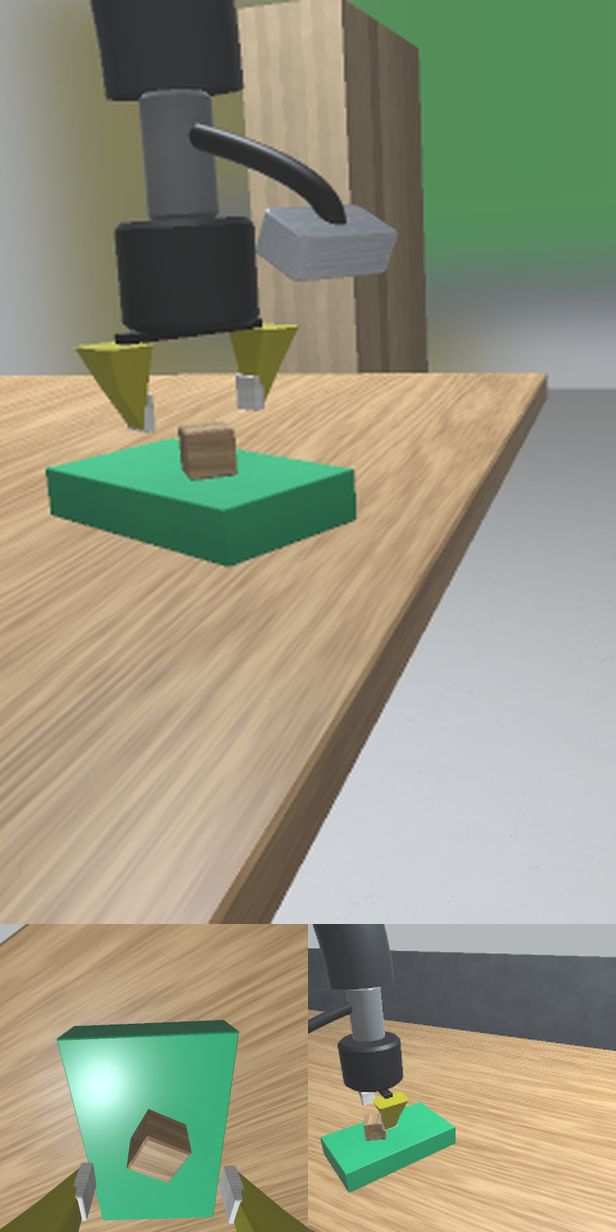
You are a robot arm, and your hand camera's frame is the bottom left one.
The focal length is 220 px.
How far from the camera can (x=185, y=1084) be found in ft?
0.452

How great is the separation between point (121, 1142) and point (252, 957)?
0.488 ft

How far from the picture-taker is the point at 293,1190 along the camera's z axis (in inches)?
9.15

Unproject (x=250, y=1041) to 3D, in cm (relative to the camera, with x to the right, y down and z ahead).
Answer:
(7.0, -2.6, 15.9)

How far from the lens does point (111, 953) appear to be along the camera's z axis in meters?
0.134

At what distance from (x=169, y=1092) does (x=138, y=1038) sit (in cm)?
4.1

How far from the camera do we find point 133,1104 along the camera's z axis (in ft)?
0.473

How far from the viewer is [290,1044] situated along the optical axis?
0.160m

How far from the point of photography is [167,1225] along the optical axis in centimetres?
26.1

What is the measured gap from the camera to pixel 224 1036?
124mm

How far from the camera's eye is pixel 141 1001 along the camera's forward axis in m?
0.146

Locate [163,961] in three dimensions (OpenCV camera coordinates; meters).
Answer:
(0.006, -0.071, 0.136)

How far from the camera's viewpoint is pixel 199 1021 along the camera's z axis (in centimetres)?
15.1

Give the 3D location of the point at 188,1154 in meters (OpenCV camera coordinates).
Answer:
(0.020, 0.044, 0.126)
